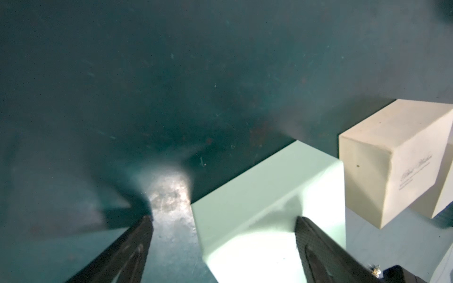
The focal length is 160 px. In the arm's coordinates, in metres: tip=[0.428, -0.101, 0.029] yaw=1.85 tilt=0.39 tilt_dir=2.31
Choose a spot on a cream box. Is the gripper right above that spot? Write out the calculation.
Cream box: pixel (392, 159)
Where the gripper would land: (225, 227)
Offset right in the image ≈ 0.121 m
Offset up in the image ≈ 0.029 m
Image right, in the arm's axes = (cos(yaw), sin(yaw)) = (cos(1.85), sin(1.85)) = (-0.276, 0.961)
Image up, in the arm's axes = (-sin(yaw), cos(yaw)) = (-0.961, -0.276)
Move = offset right × image right + offset up × image up = 0.121 × (-0.276, 0.961) + 0.029 × (-0.961, -0.276) = (-0.061, 0.108) m
Goal = tip + move = (0.428, -0.101) + (-0.061, 0.108) = (0.367, 0.007) m
Length of the move = √((-0.061)² + 0.108²) = 0.124 m
Lined up (within 0.02 m)? 0.124 ≥ 0.02, so no
